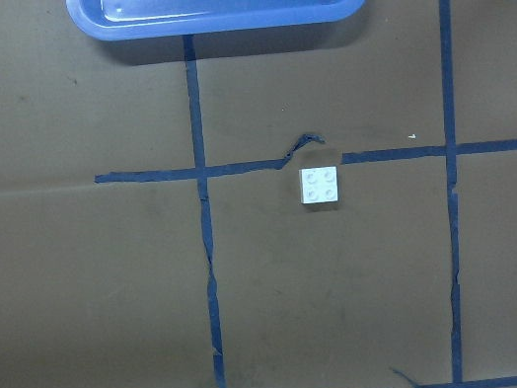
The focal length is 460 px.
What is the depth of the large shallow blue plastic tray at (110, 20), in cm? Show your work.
Real size: about 22.5 cm
Edge pixels: (73, 20), (336, 20)
Size in the image = 336 - 73 = 263 px
Depth = focal length * real size / size in the image = 460 * 22.5 / 263 = 39.4 cm
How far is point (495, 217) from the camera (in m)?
0.440
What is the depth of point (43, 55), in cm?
42.5
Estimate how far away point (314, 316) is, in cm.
45.1
